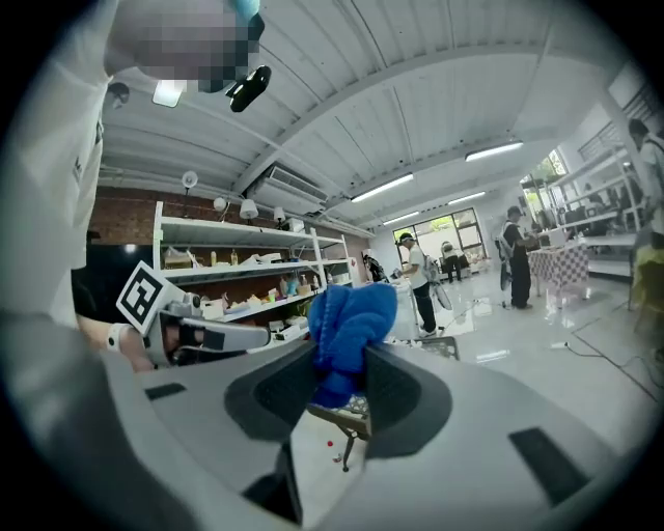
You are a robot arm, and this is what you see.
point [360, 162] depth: 240 centimetres
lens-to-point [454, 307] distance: 267 centimetres
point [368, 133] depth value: 178 centimetres
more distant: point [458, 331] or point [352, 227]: point [352, 227]
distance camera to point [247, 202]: 160 centimetres
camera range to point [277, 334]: 154 centimetres
